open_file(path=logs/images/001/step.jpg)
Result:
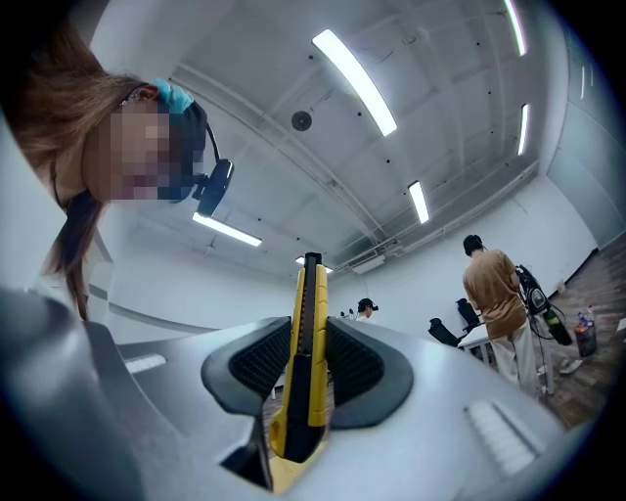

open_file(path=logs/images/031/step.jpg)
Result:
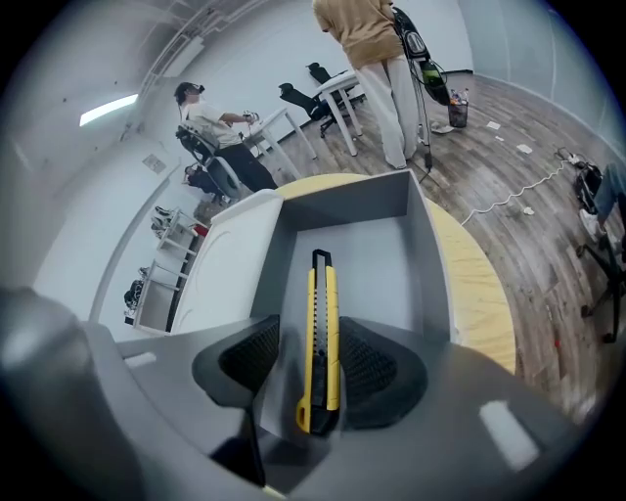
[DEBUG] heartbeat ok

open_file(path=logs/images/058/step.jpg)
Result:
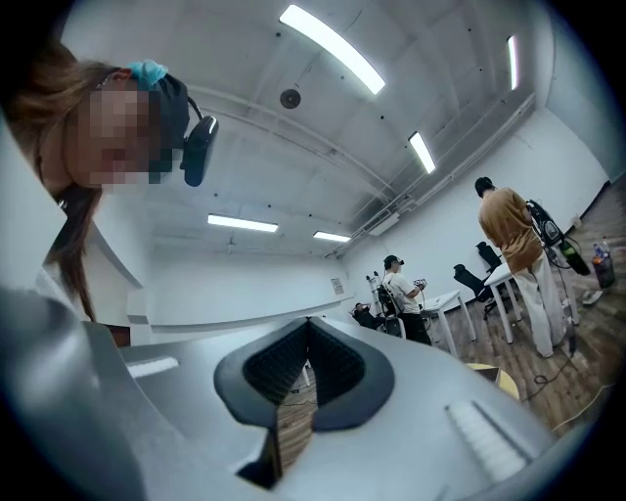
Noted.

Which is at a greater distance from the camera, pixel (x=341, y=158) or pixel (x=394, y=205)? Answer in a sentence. Pixel (x=394, y=205) is the farther one.
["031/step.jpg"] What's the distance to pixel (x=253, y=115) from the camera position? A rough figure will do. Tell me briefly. About 1.0 meters from the camera.
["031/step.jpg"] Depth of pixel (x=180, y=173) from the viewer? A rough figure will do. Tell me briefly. About 2.7 meters.
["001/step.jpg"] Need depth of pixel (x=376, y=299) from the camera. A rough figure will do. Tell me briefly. Depth: 3.6 meters.
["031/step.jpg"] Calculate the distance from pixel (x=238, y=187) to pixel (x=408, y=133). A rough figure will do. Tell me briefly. Somewhere around 1.4 meters.
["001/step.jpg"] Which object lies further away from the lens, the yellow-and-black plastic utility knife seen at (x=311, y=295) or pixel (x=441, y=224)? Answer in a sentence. Pixel (x=441, y=224) is farther.
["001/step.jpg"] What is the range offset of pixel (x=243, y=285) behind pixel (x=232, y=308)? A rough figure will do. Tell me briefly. Around 0.4 meters, I think.
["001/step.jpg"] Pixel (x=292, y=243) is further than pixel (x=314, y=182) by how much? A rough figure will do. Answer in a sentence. The gap is 1.2 meters.
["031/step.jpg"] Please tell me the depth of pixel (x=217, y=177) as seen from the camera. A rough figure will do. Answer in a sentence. The depth is 1.2 meters.
